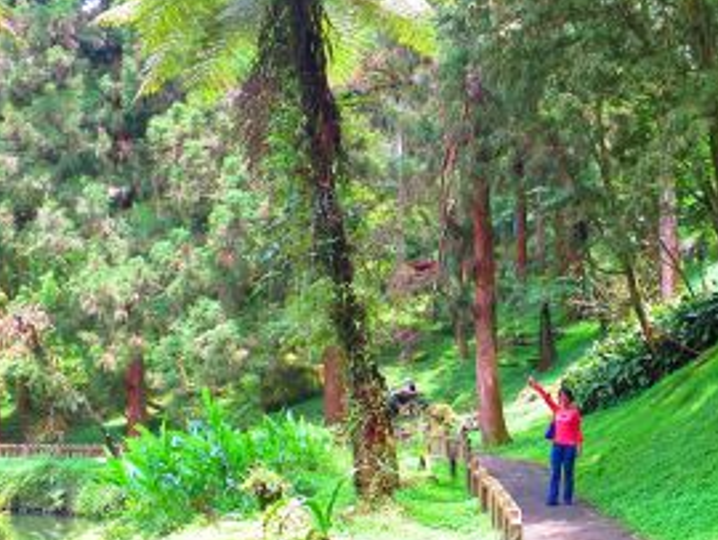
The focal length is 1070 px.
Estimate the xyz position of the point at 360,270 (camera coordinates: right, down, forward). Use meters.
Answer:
(0.03, 0.01, 11.65)

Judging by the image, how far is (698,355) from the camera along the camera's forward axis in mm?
18955

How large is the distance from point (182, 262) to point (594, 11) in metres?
17.4

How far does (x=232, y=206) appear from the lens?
2774 centimetres

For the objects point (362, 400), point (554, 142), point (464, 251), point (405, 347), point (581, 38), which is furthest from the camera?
point (405, 347)

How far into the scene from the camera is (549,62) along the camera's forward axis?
48.5 feet

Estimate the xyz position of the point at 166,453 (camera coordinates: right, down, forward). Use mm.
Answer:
(-2048, 1986, 11721)

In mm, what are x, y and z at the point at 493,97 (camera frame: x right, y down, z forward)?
(2366, -2991, 18860)

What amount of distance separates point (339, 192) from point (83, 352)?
2040 centimetres

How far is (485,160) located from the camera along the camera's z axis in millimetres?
19403

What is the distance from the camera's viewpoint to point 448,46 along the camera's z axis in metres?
18.5

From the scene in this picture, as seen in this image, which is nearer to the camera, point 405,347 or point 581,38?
point 581,38

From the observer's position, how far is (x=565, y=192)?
66.0 ft

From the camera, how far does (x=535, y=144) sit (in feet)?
60.8

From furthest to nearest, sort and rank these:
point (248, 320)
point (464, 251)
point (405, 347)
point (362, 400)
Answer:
point (405, 347)
point (248, 320)
point (464, 251)
point (362, 400)

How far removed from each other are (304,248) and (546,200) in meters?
11.0

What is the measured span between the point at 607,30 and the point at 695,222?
14.4 ft

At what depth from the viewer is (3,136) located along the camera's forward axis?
32125mm

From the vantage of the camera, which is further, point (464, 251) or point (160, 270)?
point (160, 270)

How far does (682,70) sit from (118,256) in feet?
64.4

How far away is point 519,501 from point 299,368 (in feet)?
73.5

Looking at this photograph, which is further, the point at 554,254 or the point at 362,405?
the point at 554,254

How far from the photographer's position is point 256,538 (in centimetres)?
892
